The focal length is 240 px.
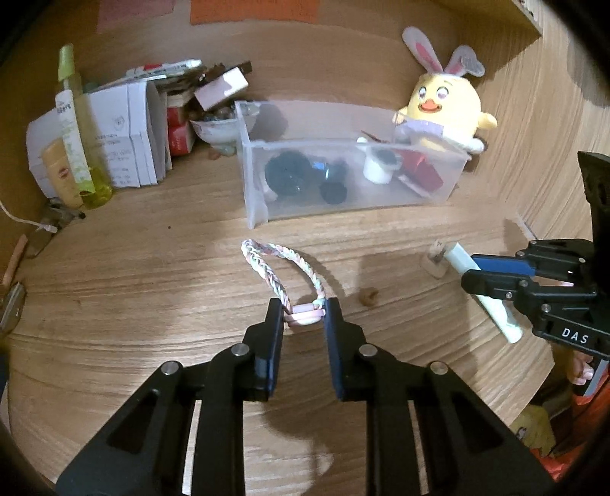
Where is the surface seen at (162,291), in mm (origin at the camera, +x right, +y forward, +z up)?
(-104, 147, -33)

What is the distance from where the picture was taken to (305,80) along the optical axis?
335mm

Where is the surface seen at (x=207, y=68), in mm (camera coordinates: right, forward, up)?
(-157, 273, 287)

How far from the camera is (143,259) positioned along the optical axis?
0.16 meters

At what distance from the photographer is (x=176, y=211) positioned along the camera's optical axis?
0.21 m

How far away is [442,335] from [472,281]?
0.04 m

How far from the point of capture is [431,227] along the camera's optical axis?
227 millimetres

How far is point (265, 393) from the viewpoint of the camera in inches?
2.60

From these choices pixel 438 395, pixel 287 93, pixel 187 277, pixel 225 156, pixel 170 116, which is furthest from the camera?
pixel 287 93

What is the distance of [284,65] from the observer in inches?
12.01

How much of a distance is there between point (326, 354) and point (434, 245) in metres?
0.15

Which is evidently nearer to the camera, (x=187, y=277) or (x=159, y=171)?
(x=187, y=277)

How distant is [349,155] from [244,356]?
0.534 ft

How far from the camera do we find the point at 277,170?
0.17 metres

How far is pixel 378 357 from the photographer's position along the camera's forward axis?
0.240 ft

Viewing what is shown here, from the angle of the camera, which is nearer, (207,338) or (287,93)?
(207,338)

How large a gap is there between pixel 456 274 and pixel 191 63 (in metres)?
0.37
